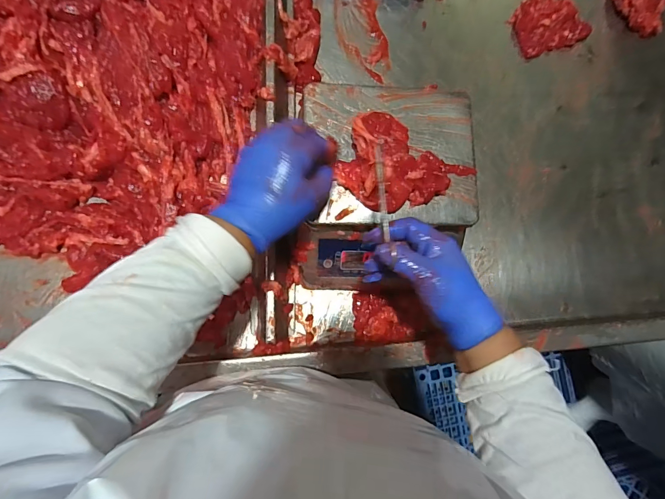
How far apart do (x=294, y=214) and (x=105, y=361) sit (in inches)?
7.98

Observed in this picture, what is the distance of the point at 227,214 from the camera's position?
354 millimetres

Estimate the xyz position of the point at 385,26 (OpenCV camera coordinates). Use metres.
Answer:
(0.092, -0.384, 0.634)

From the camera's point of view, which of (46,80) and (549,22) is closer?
(46,80)

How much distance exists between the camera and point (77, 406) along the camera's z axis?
0.773 feet

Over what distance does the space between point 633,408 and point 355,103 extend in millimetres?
1055

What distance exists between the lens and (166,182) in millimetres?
514

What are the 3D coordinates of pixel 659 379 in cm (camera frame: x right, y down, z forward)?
(71.1, 28.2, 76.9)

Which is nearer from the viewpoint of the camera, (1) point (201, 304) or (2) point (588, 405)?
(1) point (201, 304)

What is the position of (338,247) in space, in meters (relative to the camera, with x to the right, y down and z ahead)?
(0.009, -0.002, 0.491)

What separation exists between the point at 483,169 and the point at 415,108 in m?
0.211

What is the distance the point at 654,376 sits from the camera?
2.558 feet

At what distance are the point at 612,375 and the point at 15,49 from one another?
1.361 meters

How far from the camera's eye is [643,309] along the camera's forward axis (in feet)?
1.930

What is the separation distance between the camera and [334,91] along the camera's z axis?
47.8 cm

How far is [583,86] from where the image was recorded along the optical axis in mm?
664

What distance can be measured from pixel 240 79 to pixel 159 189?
197mm

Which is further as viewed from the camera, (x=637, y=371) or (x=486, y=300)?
(x=637, y=371)

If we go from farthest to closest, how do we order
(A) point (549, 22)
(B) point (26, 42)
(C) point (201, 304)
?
(A) point (549, 22) > (B) point (26, 42) > (C) point (201, 304)

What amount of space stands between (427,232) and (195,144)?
1.195 feet

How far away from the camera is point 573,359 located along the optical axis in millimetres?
1136

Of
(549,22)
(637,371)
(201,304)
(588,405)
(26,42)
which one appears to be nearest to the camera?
(201,304)

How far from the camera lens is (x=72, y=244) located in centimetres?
51.9
